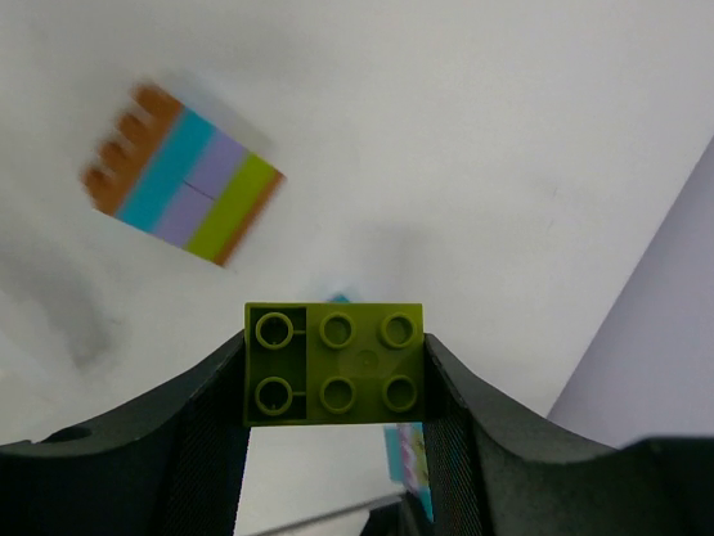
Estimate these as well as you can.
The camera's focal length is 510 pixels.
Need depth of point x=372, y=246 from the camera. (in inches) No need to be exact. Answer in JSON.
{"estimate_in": 15}
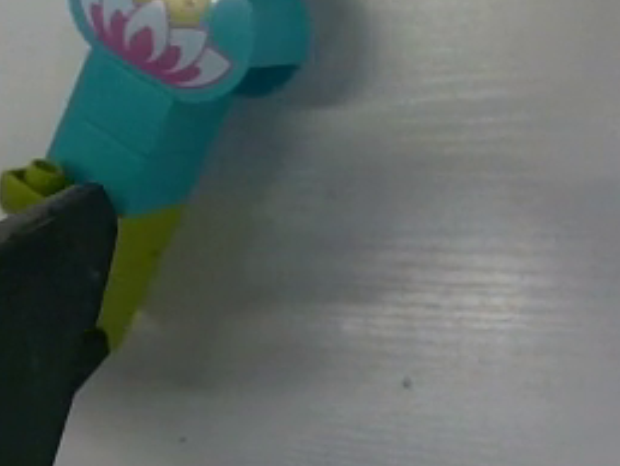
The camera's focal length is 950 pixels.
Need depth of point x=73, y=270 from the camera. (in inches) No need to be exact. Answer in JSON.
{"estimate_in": 6}
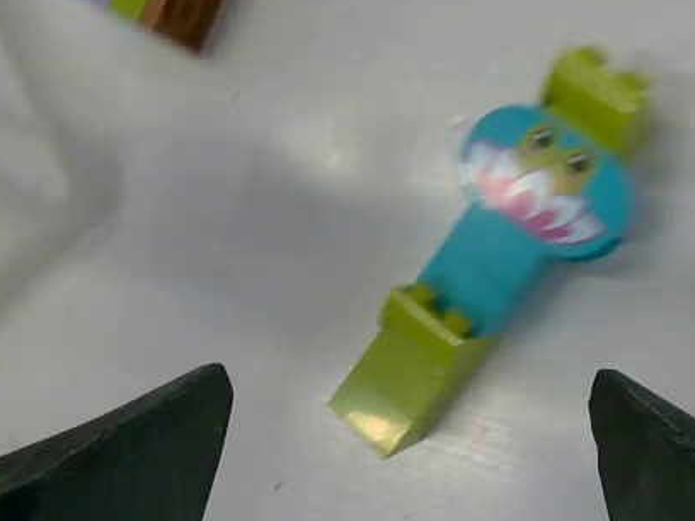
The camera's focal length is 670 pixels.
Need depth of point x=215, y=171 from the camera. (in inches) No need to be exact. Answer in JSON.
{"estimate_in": 13}
